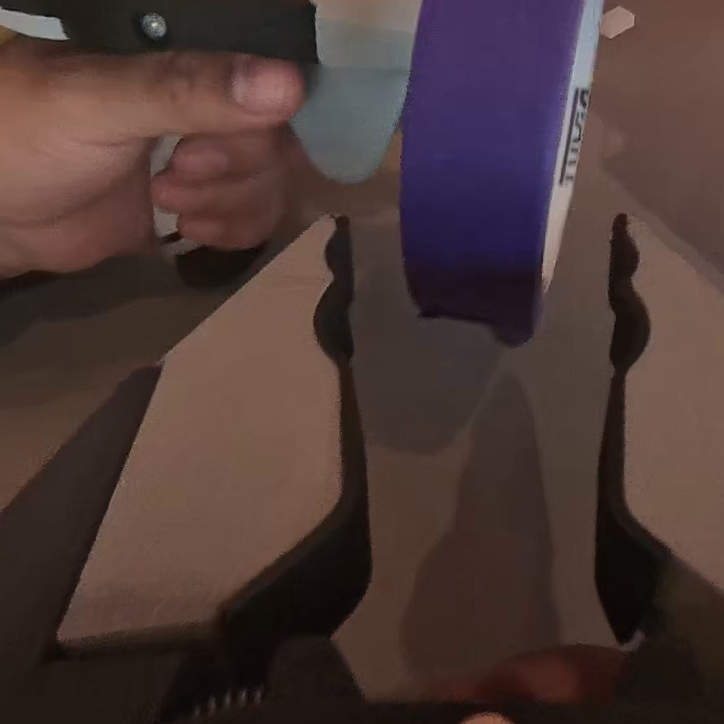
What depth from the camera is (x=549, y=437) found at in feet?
0.669

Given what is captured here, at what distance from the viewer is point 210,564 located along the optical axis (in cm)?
7.4

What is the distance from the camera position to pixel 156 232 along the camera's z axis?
0.264 meters

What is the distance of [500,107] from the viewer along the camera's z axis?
105 mm

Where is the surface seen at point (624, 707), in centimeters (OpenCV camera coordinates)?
(2.1, 2.6, 5.3)

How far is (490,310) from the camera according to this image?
0.432ft

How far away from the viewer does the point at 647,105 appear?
265 mm

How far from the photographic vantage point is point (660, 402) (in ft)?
0.271

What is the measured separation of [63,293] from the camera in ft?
0.956

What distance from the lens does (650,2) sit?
30.0 cm
